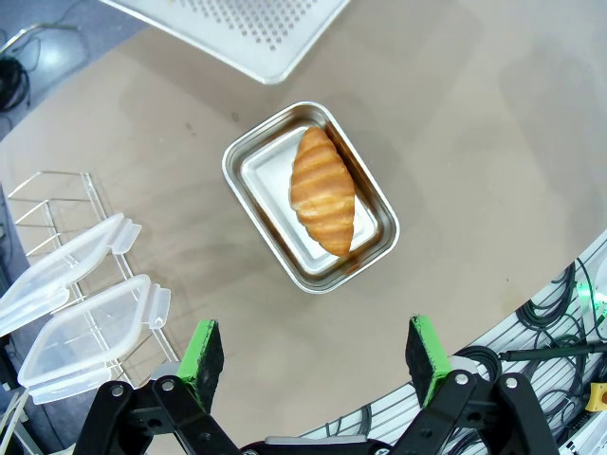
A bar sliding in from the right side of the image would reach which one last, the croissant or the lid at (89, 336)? The lid
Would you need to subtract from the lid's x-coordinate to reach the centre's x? No
